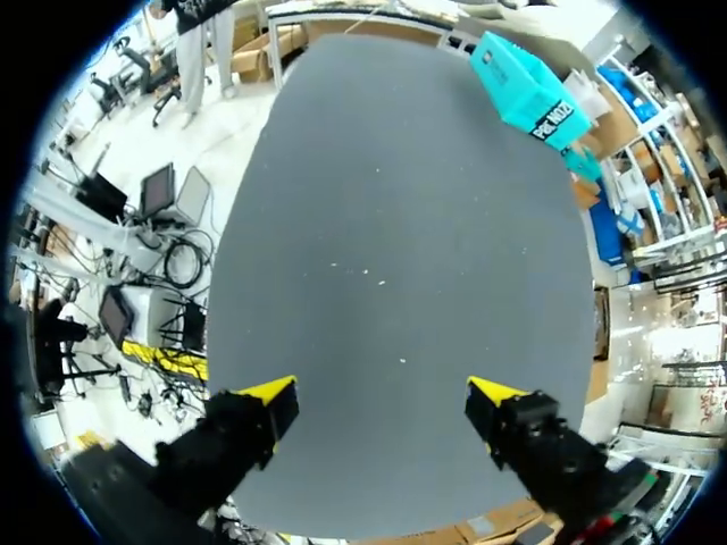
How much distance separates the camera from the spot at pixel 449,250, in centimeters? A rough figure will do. 31 cm
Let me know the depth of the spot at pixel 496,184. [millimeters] 345 mm
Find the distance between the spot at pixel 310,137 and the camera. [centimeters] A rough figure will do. 30 cm
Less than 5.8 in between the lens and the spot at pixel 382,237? no
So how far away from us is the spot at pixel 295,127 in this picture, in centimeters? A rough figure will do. 30 cm
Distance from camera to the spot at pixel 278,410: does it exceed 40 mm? yes
